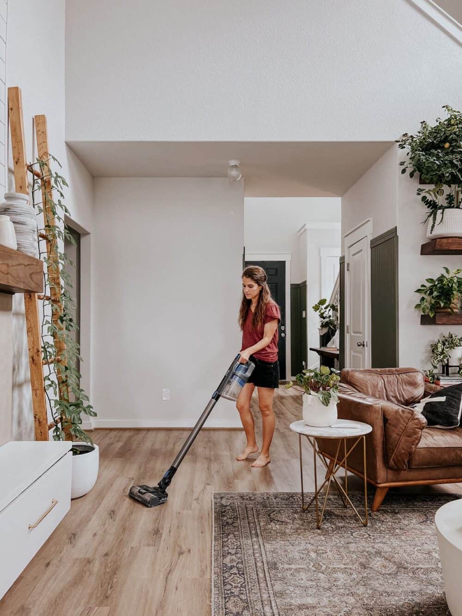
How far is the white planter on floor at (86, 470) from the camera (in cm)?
287.9
